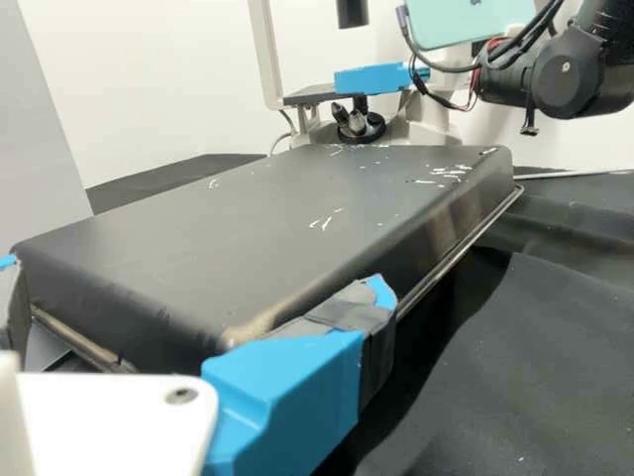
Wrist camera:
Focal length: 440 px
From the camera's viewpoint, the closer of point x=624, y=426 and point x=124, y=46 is point x=624, y=426.
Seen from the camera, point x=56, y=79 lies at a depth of 81 cm.
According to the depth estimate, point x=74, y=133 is 85 cm from the camera.
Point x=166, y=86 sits 96 cm from the camera.
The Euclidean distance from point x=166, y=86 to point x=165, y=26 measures 12 cm.
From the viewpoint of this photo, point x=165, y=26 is 94 cm away.
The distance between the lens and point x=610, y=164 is 62 cm.
